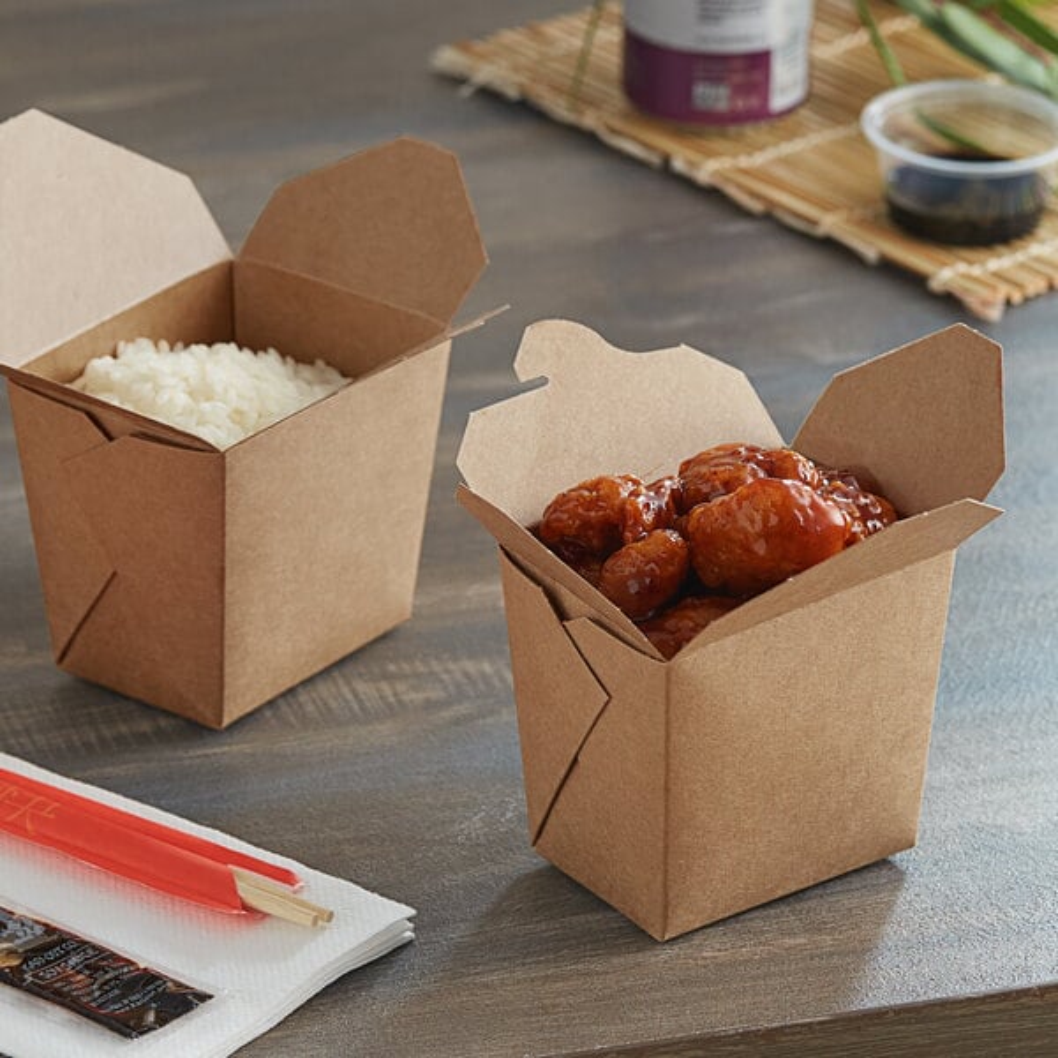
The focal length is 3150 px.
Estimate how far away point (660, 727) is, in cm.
71.6
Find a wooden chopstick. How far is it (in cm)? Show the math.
Location: (277, 900)
Edges: (231, 871), (327, 923)
Apparent size = √((327 − 231)² + (923 − 871)²) = 109 px
Real size ≈ 2.6 cm
Distance = focal length × real size ÷ apparent size = 3150 × 2.6 ÷ 109 = 75.1 cm
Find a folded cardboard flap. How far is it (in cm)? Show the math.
Location: (602, 418)
Edges: (461, 447), (750, 387)
Apparent size = √((750 − 461)² + (447 − 387)²) = 295 px
Real size ≈ 7.3 cm
Distance = focal length × real size ÷ apparent size = 3150 × 7.3 ÷ 295 = 77.9 cm
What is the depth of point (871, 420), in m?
0.782
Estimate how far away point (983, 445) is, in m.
0.755
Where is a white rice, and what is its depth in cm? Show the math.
Location: (207, 385)
Edges: (76, 381), (337, 388)
Apparent size = √((337 − 76)² + (388 − 381)²) = 261 px
Real size ≈ 7.0 cm
Distance = focal length × real size ÷ apparent size = 3150 × 7.0 ÷ 261 = 84.5 cm
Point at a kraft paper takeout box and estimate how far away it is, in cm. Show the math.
Location: (760, 676)
Edges: (660, 935), (840, 374)
Apparent size = √((840 − 660)² + (935 − 374)²) = 589 px
Real size ≈ 14.0 cm
Distance = focal length × real size ÷ apparent size = 3150 × 14.0 ÷ 589 = 74.9 cm
